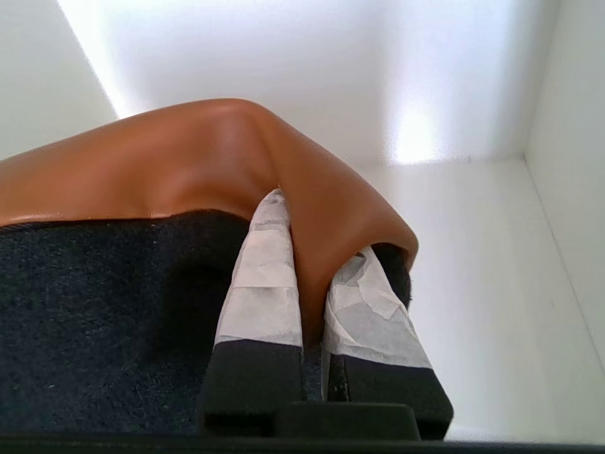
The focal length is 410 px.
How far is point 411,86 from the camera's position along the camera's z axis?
1.971ft

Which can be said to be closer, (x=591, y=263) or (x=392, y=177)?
(x=591, y=263)

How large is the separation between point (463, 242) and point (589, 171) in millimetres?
170

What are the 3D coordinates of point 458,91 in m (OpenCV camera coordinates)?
(0.220, -0.192, 0.598)

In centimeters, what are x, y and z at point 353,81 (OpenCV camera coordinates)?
(7.3, -21.4, 60.6)

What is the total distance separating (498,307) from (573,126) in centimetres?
24.3

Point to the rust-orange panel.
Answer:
(174,163)

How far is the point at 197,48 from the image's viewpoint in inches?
23.54

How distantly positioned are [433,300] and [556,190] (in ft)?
0.74

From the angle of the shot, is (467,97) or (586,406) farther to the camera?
(467,97)

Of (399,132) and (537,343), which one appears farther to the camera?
(399,132)

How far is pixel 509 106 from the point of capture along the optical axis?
60.3 cm

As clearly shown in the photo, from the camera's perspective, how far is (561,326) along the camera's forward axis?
49.5 cm

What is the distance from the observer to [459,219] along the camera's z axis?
0.63 m

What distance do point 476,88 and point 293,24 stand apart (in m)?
0.27

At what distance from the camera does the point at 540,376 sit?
0.46 m

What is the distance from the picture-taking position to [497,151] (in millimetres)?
662

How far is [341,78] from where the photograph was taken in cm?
60.6
